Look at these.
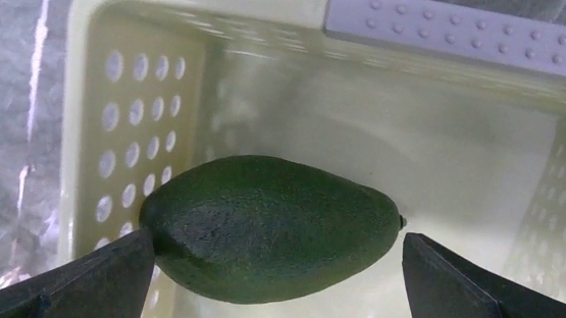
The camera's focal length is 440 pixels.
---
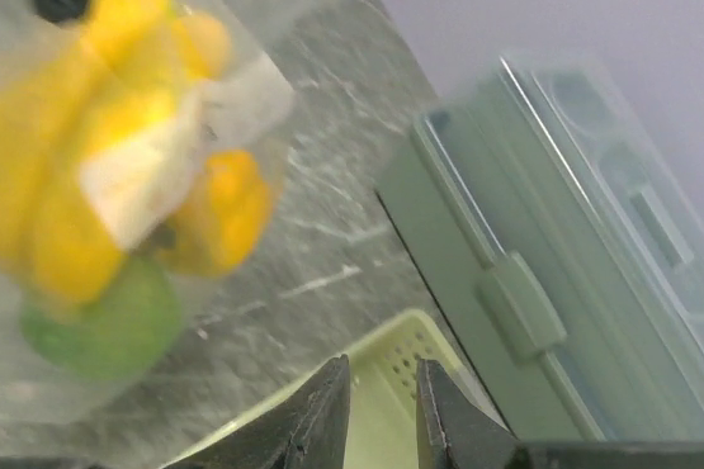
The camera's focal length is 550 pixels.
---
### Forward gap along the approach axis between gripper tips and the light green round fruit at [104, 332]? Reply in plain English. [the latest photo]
68 millimetres more.

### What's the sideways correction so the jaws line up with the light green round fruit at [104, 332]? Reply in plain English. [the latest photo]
It's 132 millimetres to the left.

